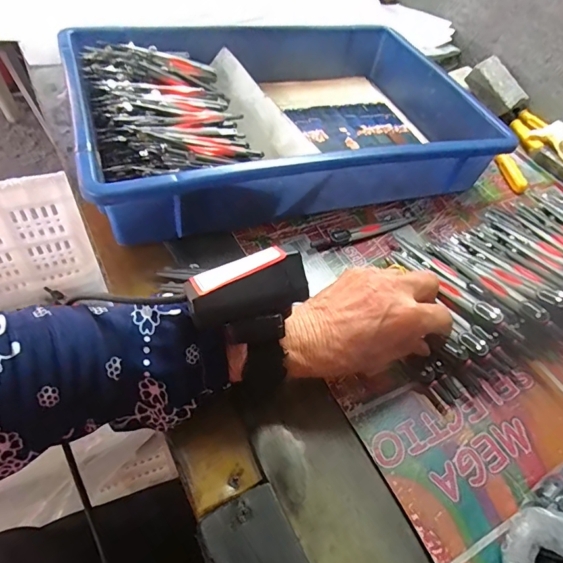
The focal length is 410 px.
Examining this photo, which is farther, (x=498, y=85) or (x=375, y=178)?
(x=498, y=85)

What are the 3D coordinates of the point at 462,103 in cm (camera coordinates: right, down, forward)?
(21.0, -20.7, 48.0)

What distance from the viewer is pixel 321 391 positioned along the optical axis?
305 mm

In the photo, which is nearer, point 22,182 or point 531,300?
point 531,300

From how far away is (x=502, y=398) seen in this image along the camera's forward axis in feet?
1.07

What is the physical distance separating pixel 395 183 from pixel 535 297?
6.71 inches

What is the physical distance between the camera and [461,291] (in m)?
0.35

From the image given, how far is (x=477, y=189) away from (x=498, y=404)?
273 millimetres

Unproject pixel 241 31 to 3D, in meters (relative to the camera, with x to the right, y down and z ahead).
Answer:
(-0.049, -0.302, 0.498)

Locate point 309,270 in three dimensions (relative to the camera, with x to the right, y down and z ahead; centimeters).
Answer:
(2.6, -1.0, 38.2)

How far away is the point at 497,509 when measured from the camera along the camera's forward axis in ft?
0.90

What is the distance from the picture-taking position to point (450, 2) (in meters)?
0.66

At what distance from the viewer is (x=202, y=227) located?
0.37 metres

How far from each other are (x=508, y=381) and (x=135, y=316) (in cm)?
29.1

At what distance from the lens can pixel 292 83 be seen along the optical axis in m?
0.58

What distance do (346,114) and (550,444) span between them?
437mm

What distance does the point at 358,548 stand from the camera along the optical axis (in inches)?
9.81

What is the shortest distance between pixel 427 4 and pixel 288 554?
0.83 metres

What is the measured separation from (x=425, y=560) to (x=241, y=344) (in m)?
0.17

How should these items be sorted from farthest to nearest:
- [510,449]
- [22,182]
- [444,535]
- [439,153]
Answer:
[22,182], [439,153], [510,449], [444,535]

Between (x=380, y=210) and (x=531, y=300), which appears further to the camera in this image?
(x=380, y=210)

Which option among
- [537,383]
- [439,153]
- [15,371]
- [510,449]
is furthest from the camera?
[439,153]

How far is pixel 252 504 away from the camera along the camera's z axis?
248 mm
